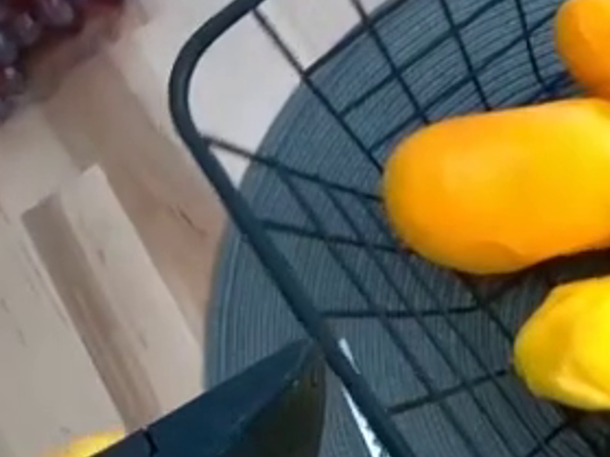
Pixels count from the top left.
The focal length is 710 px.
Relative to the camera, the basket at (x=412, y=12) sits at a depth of 32.2 centimetres.
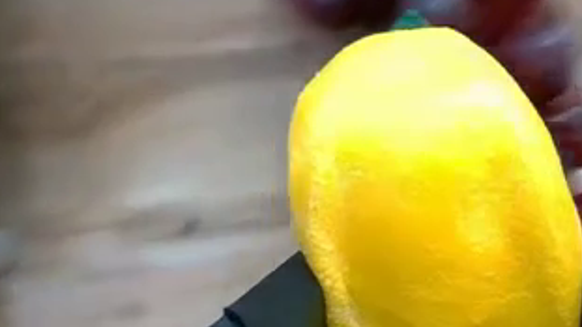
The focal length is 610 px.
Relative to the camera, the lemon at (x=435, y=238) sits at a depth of 7.8 centimetres.
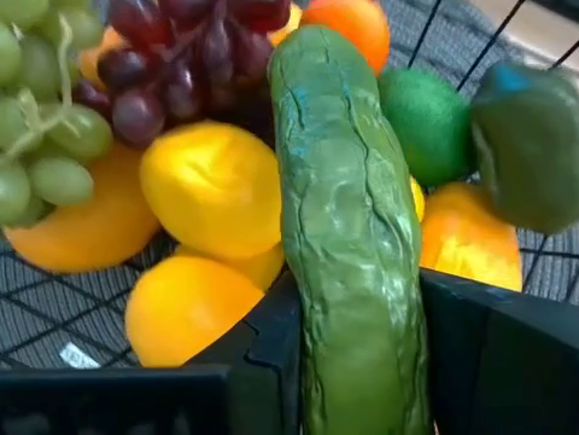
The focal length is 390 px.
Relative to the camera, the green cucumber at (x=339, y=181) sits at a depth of 9.0 centimetres.
